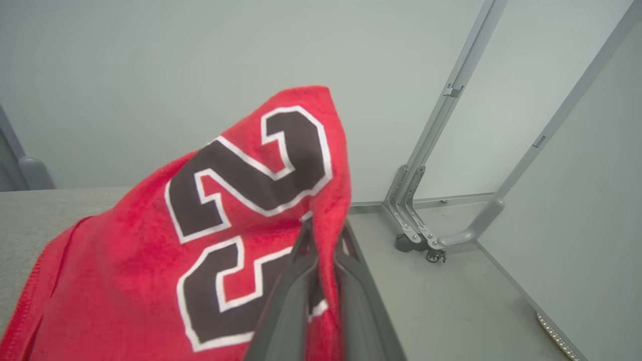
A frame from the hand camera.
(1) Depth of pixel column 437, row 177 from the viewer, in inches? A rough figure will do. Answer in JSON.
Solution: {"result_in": 35}
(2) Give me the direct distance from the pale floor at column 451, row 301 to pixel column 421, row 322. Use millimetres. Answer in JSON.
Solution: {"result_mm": 139}
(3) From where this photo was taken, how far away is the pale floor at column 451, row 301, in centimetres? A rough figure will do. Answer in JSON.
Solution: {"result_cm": 70}
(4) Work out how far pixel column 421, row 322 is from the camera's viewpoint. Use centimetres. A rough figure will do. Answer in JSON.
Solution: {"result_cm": 63}
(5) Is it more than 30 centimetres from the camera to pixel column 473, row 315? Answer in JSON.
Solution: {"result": true}
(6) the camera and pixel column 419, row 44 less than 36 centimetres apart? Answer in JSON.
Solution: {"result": false}
